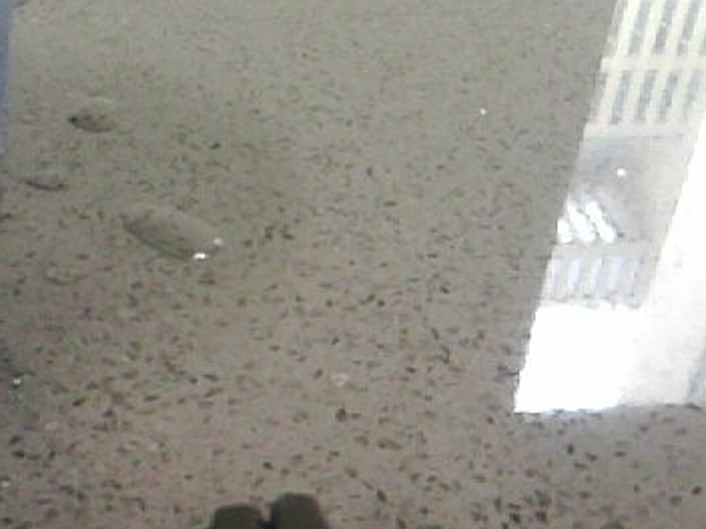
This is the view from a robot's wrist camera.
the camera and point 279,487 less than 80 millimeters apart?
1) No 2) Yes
1)
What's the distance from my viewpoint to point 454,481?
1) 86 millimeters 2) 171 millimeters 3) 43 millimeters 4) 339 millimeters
2)
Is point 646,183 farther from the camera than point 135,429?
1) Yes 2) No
1)
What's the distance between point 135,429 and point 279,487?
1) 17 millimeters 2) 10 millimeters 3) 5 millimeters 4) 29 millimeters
4)
